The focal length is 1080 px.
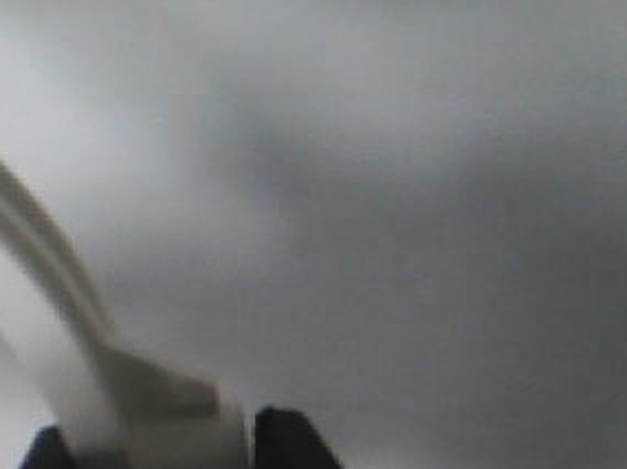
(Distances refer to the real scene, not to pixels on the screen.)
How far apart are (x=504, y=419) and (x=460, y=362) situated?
13 millimetres

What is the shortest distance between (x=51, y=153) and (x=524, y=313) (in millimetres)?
82

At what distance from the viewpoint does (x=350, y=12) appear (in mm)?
168

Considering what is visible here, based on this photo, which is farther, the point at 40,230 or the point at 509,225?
the point at 509,225

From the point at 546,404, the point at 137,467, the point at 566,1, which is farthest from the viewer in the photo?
the point at 546,404

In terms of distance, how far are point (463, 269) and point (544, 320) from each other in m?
0.016

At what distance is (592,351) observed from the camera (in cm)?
18.9

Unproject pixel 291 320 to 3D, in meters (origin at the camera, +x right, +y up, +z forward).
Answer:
(-0.004, -0.014, 0.184)

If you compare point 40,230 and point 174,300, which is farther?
point 174,300

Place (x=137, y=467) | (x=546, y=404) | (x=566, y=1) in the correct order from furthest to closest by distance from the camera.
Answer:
1. (x=546, y=404)
2. (x=566, y=1)
3. (x=137, y=467)

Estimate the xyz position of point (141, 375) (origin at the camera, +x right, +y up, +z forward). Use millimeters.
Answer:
(-17, -14, 109)

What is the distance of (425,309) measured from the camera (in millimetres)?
185

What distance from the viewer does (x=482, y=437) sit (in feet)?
0.634

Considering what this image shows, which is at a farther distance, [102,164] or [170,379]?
[102,164]

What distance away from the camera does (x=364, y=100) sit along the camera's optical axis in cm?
17.3

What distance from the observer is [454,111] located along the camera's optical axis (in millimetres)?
174

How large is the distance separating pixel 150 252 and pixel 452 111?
0.053m

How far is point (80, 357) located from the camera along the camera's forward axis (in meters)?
0.102

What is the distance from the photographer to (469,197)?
0.179 metres

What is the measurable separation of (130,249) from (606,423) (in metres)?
0.086

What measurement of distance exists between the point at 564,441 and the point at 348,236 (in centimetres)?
5.2

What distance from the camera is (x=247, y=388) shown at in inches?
7.38

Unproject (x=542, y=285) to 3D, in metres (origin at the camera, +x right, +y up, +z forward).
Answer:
(0.037, -0.008, 0.185)
